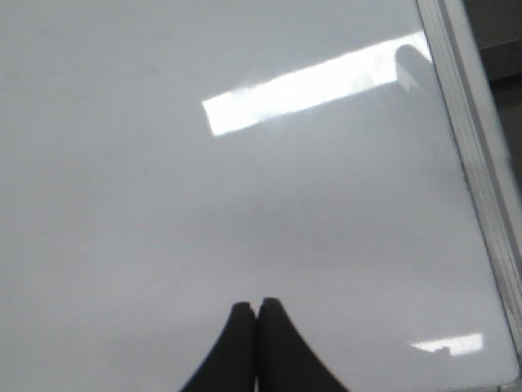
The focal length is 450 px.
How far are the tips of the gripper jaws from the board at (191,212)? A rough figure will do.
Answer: approx. 0.13 meters
